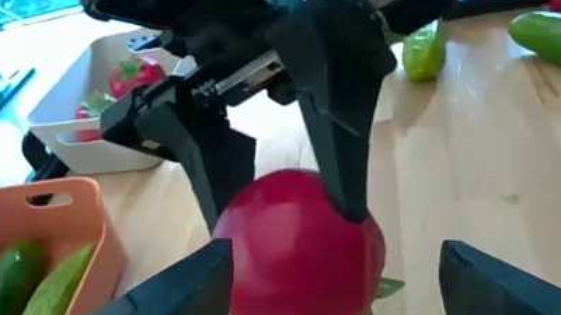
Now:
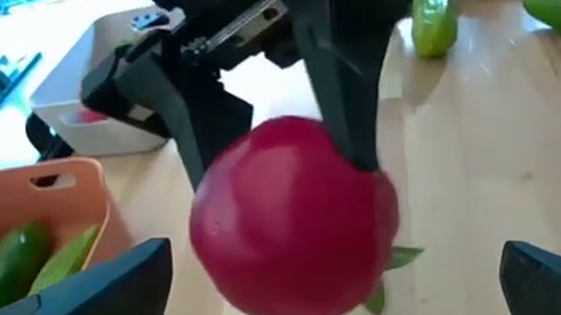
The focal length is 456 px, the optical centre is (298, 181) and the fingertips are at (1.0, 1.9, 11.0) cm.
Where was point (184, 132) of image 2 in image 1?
[196, 170]
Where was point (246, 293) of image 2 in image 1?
out of view
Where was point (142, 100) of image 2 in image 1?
[155, 137]
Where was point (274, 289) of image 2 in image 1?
out of view
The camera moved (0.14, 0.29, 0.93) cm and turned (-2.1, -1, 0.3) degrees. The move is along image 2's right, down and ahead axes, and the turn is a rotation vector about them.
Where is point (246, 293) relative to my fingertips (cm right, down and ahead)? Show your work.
In image 1: out of view, so can't triangulate
Depth ≈ 13.2 cm
Right of the camera = (x − centre x) × depth ÷ focal length = (246 − 298) × 13.2 ÷ 456 = -1.5 cm
Down from the camera = (y − centre y) × depth ÷ focal length = (293 − 181) × 13.2 ÷ 456 = 3.2 cm
From the fingertips = (right, down, depth) − fingertips = (-1.5, 3.2, 13.2) − (1.0, 1.9, 11.0) = (-2.5, 1.3, 2.2) cm
Would closing now pinch that exact spot? no
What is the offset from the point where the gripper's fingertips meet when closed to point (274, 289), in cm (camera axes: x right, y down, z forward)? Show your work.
In image 1: out of view, so can't triangulate
Depth ≈ 12.9 cm
Right of the camera = (x − centre x) × depth ÷ focal length = (274 − 298) × 12.9 ÷ 456 = -0.7 cm
Down from the camera = (y − centre y) × depth ÷ focal length = (289 − 181) × 12.9 ÷ 456 = 3.1 cm
From the fingertips = (right, down, depth) − fingertips = (-0.7, 3.1, 12.9) − (1.0, 1.9, 11.0) = (-1.7, 1.2, 1.9) cm
Would closing now pinch that exact spot? maybe
